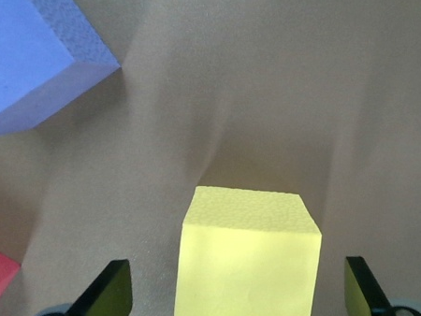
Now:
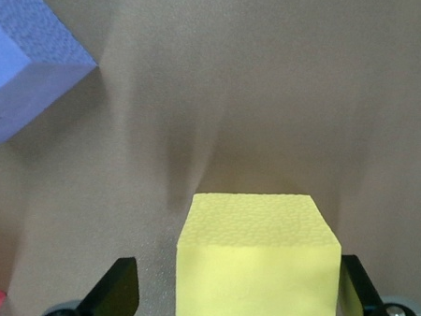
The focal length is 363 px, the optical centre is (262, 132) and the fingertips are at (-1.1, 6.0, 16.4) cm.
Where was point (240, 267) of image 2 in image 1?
[235, 247]
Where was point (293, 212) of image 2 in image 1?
[283, 206]
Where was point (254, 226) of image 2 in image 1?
[249, 215]
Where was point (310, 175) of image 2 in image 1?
[300, 176]
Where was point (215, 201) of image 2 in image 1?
[215, 193]
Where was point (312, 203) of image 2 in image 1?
[300, 200]
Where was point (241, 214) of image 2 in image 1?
[238, 205]
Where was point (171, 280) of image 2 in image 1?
[169, 262]
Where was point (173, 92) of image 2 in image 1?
[185, 94]
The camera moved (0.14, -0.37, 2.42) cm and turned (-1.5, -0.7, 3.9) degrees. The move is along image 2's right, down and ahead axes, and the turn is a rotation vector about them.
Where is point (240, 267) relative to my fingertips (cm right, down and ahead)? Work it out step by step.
Same point in image 1: (235, 247)
Lens distortion: small
Without the rotation = (235, 247) rotated by (1.5, 0.7, -3.9) degrees = (247, 238)
Shift in y = 238 - 267 = -29 px
Pixels from centre = 238 - 132 = 106 px
Depth = (focal length · move down - pixels from centre · move ahead) / shift = (363 · (-0.37) - 106 · 2.42) / (-29) = (-134.31 - 256.52) / (-29) = -390.83 / (-29) = 13.5 cm
Right of the camera = (x - centre x) · depth / focal length = (240 - 262) · 13.5 / 363 = -0.8 cm
Down from the camera = (y - centre y) · depth / focal length = (267 - 132) · 13.5 / 363 = 5.0 cm
Offset = (right, down, depth) - fingertips = (-0.8, 5.0, 13.5) - (-1.1, 6.0, 16.4) = (0.3, -1.0, -2.9) cm
Between the fingers? maybe
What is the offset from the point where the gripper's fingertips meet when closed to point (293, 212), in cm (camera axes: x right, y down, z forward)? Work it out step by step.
Same point in image 1: (283, 206)
Lens distortion: small
Without the rotation = (283, 206) rotated by (1.5, 0.7, -3.9) degrees = (292, 194)
Shift in y = 194 - 212 = -18 px
Pixels from centre = 194 - 132 = 62 px
Depth = (focal length · move down - pixels from centre · move ahead) / shift = (363 · (-0.37) - 62 · 2.42) / (-18) = (-134.31 - 150.04) / (-18) = -284.35 / (-18) = 15.8 cm
Right of the camera = (x - centre x) · depth / focal length = (293 - 262) · 15.8 / 363 = 1.3 cm
Down from the camera = (y - centre y) · depth / focal length = (212 - 132) · 15.8 / 363 = 3.5 cm
Offset = (right, down, depth) - fingertips = (1.3, 3.5, 15.8) - (-1.1, 6.0, 16.4) = (2.4, -2.5, -0.6) cm
Between the fingers? no
